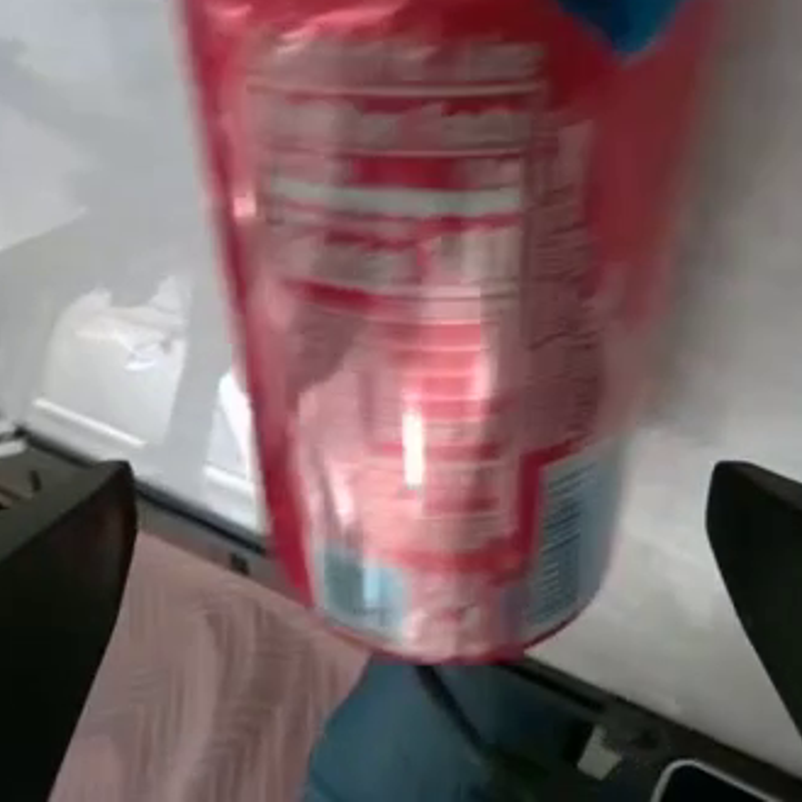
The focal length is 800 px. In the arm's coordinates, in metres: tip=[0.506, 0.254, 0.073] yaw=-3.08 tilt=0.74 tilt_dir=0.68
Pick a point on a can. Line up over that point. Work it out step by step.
Can: at (435, 291)
Where the gripper would land: (435, 500)
Offset right in the image ≈ -0.003 m
Offset up in the image ≈ 0.035 m
Image right, in the arm's axes = (cos(yaw), sin(yaw)) = (cos(-3.08), sin(-3.08)) = (-0.998, -0.062)
Image up, in the arm's axes = (-sin(yaw), cos(yaw)) = (0.062, -0.998)
Move = offset right × image right + offset up × image up = -0.003 × (-0.998, -0.062) + 0.035 × (0.062, -0.998) = (0.005, -0.035) m
New position = tip + move = (0.506, 0.254) + (0.005, -0.035) = (0.511, 0.219) m
Length of the move = √(0.005² + (-0.035)²) = 0.035 m
Lined up before the move (within 0.02 m)? 0.035 ≥ 0.02, so no
